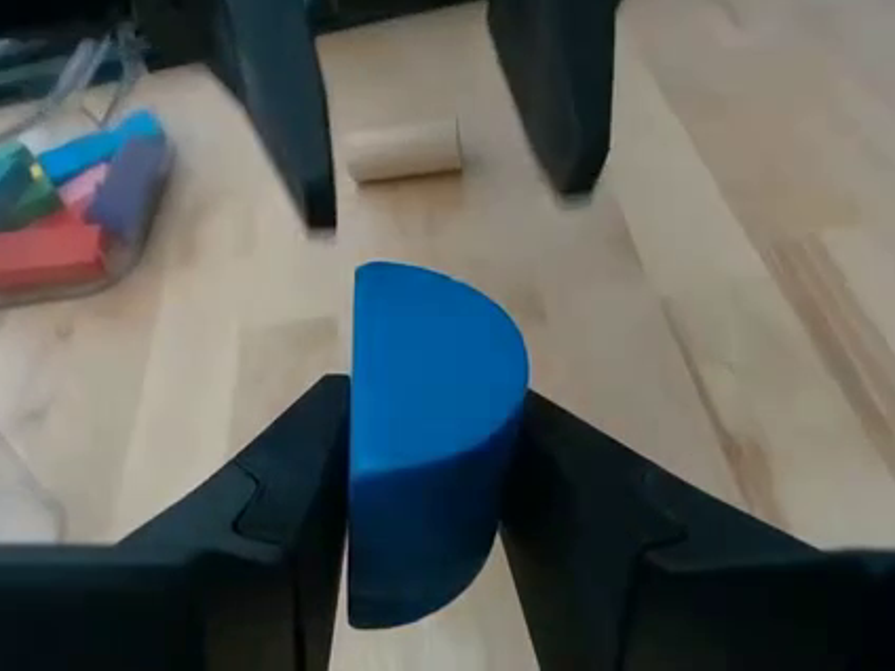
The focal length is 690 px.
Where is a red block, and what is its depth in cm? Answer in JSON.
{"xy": [47, 256], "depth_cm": 35.9}
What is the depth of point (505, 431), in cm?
8.0
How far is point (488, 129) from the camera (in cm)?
38.7
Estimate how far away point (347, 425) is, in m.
0.09
